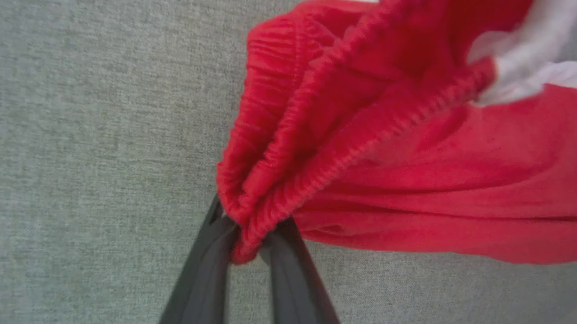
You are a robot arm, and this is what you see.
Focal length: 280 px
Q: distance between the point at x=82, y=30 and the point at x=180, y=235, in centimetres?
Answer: I'd say 9.5 cm.
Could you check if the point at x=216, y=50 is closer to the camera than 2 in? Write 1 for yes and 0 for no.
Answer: 0
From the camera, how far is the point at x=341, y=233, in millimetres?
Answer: I'd say 142 mm.
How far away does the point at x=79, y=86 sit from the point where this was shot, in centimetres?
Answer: Its depth is about 9.9 cm.
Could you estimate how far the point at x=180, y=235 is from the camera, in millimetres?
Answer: Its depth is about 120 mm.
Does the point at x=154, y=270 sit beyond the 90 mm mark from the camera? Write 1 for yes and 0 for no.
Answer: 1
